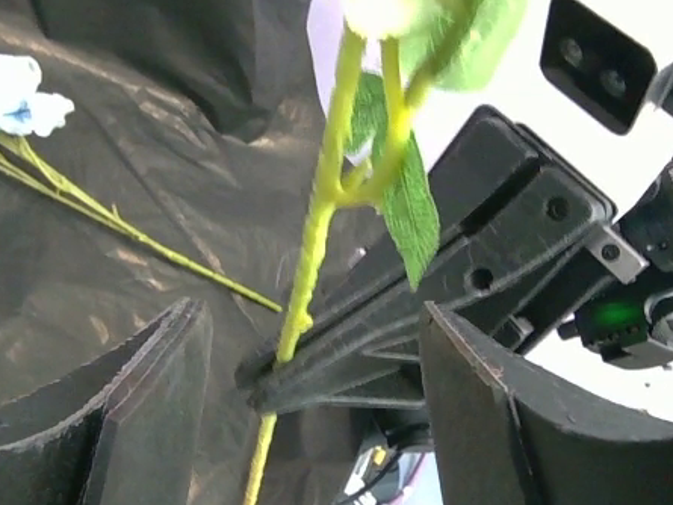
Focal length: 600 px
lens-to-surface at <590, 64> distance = 18.9 centimeters
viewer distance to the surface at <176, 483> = 11.3 centimeters
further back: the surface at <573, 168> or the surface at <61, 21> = The surface at <61, 21>
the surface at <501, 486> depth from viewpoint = 8.4 centimeters
